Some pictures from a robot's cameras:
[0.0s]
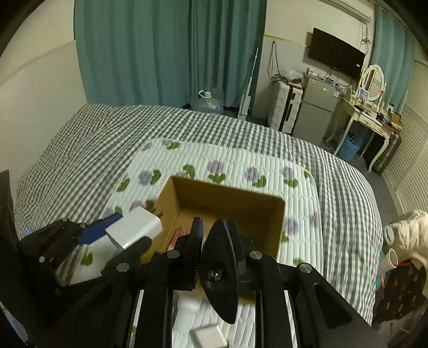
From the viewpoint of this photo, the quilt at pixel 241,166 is 18 inches away.
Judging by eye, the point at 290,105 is 60 inches from the camera.
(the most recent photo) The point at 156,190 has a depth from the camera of 16 inches.
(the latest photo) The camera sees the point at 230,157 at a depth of 19 inches.
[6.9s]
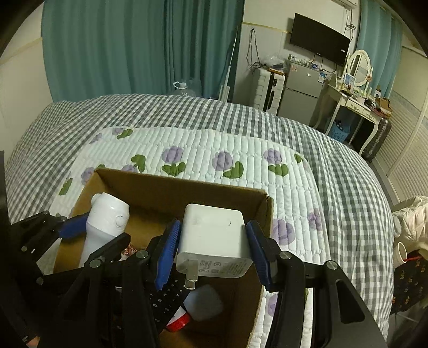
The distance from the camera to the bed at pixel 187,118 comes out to 16 inches.
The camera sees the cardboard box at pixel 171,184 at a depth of 7 inches.
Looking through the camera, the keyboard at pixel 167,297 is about 6 inches away.
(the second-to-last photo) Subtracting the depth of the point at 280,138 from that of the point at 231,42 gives 38 inches.
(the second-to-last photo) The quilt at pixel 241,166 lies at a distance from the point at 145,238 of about 14 inches.
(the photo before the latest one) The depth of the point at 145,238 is 6 inches.
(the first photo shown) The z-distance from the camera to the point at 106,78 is 33 inches.
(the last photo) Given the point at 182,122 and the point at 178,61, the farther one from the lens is the point at 178,61.
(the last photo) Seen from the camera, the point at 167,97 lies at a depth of 19 inches.
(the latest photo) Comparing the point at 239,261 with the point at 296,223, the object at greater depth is the point at 296,223.
